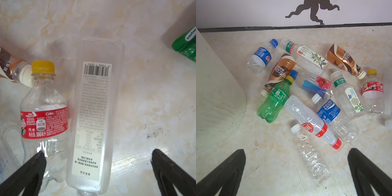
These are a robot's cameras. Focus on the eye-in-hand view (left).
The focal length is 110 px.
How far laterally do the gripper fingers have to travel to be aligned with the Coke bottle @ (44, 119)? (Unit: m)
left: 0.065
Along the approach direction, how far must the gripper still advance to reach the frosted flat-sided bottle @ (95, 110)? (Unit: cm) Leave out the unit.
4.5
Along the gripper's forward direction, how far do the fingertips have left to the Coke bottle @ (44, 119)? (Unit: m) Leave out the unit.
0.047
